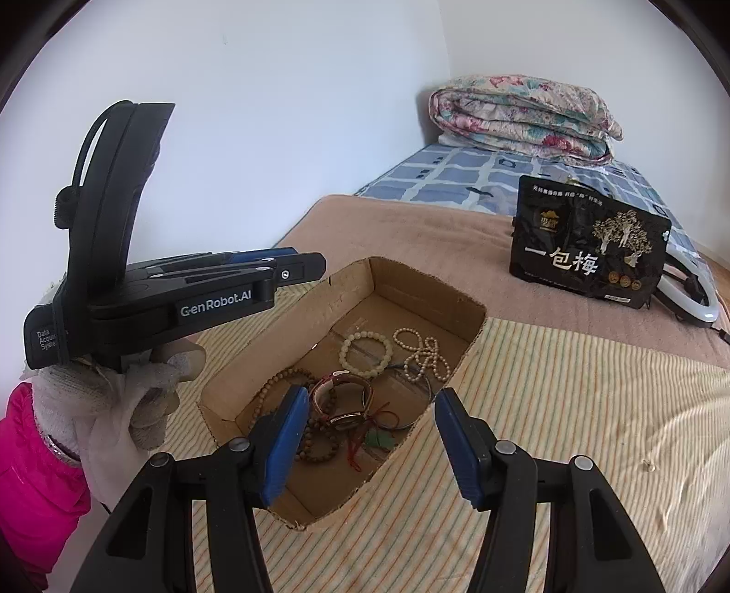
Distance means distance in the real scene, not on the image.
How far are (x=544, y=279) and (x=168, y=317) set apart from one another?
0.41 meters

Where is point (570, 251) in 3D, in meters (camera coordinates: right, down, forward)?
(0.268, -0.065, 0.298)

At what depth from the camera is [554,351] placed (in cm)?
26.4

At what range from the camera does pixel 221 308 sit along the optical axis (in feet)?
0.32

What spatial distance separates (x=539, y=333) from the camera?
284mm

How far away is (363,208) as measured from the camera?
1.884 feet

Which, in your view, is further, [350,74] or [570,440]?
[350,74]

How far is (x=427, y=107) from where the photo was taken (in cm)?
97.1

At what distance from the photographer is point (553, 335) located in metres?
0.28

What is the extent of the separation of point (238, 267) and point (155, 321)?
0.04 m

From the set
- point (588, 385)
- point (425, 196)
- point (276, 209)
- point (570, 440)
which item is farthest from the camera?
point (425, 196)

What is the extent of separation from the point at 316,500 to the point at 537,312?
1.076 feet

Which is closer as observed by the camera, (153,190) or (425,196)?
(153,190)

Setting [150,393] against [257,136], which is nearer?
[150,393]

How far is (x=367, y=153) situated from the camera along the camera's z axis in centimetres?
73.8

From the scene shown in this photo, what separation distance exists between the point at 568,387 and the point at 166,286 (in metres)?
0.33

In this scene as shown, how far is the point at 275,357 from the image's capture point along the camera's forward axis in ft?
0.96

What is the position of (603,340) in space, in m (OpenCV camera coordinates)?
(0.291, 0.047, 0.251)

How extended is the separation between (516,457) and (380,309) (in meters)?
0.29

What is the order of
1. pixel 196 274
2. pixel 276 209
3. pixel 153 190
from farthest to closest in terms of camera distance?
pixel 276 209 > pixel 153 190 > pixel 196 274

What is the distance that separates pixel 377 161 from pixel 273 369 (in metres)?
0.71

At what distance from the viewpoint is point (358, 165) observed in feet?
2.35

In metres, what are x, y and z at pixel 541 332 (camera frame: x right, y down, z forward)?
(0.208, 0.039, 0.284)
